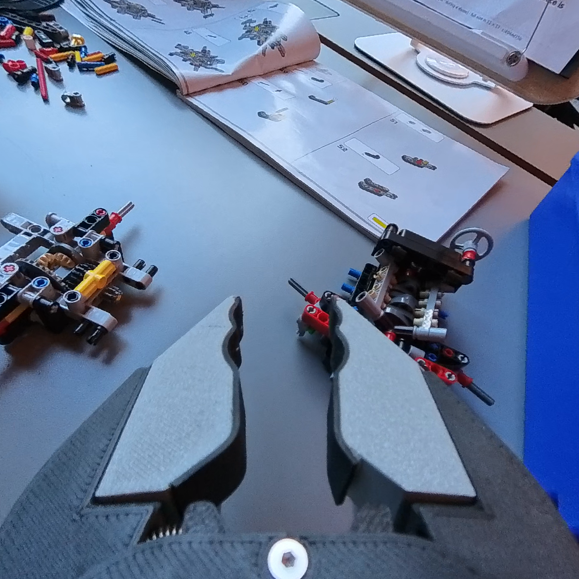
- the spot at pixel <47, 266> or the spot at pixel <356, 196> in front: spot at pixel <47, 266>
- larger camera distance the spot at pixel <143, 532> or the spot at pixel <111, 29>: spot at pixel <111, 29>
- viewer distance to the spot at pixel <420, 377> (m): 0.089
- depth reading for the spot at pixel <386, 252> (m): 0.205
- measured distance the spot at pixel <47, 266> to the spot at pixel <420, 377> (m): 0.190
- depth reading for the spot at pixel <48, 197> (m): 0.231
